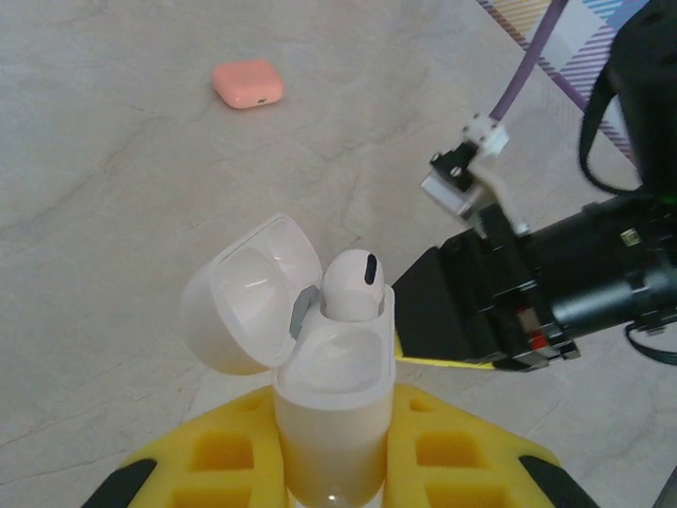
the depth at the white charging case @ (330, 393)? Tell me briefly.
Maybe 65 mm.
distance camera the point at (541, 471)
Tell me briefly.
I'd say 57 mm.
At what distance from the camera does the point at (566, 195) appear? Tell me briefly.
Close to 475 mm.
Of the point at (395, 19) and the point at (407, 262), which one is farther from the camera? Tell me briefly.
It would be the point at (395, 19).
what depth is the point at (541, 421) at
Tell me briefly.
Maybe 306 mm.
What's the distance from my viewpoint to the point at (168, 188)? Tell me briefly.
Roughly 296 mm.
